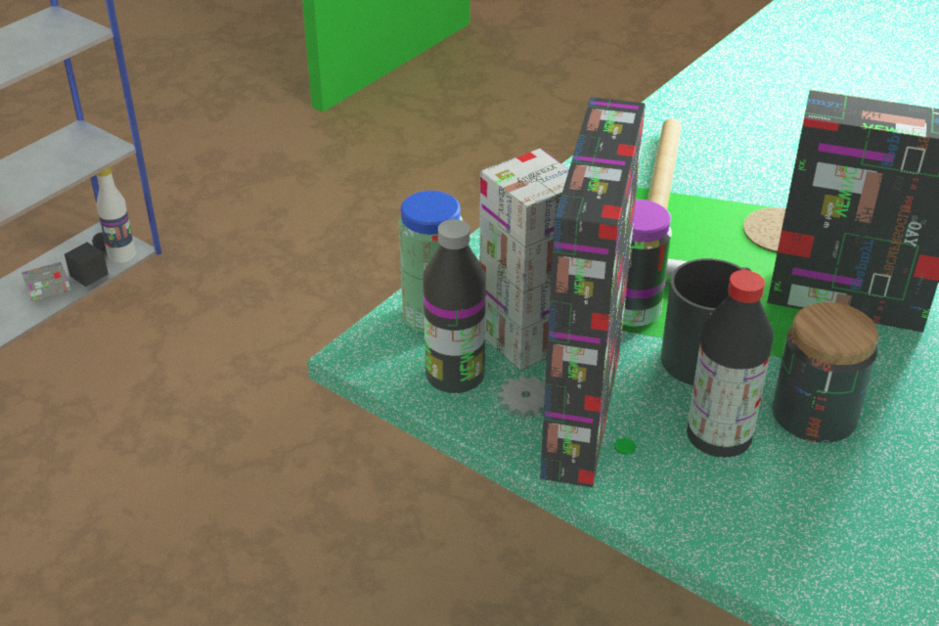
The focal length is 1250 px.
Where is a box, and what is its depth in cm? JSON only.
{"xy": [519, 252], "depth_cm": 119.0}
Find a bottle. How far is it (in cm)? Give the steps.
Location: (454, 312)
Endpoints: (424, 306), (485, 306)
Apparent span = 485 - 424 = 61 px
Physical span ≈ 5.9 cm
Depth = focal length · physical span / apparent span = 1250 · 5.9 / 61 = 120.9 cm
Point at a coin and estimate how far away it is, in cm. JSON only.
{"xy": [625, 446], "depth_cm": 119.4}
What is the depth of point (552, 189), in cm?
117.1
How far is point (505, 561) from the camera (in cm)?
210.7
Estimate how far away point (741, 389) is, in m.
1.130
